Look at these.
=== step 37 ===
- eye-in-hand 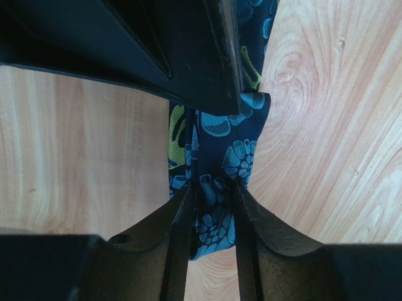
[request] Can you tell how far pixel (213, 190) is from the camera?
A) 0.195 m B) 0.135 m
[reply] B
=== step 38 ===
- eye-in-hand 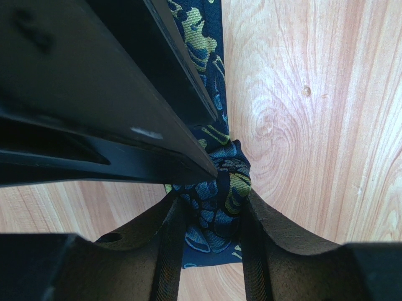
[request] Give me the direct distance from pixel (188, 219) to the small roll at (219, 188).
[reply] 0.022 m.
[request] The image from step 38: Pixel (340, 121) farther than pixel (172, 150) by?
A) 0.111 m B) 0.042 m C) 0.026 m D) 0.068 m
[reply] D
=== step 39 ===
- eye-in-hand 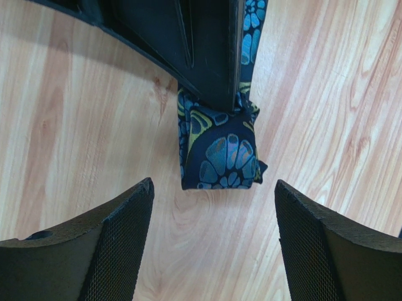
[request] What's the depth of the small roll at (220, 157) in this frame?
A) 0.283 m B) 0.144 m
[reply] B
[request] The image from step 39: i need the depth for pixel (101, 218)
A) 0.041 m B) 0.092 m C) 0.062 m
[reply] B
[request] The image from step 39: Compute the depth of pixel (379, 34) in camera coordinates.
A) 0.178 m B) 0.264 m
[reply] A
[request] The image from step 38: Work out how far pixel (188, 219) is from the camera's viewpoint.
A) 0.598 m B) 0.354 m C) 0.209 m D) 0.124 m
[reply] D
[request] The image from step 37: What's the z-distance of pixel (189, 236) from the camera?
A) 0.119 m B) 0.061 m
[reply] A
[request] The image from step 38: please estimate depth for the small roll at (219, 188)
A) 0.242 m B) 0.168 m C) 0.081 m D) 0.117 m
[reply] D
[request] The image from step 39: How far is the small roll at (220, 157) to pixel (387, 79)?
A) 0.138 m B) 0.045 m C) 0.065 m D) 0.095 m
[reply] A
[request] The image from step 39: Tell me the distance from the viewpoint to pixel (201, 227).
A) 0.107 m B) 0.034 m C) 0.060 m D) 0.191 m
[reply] D
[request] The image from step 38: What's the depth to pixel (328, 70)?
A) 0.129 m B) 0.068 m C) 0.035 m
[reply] A
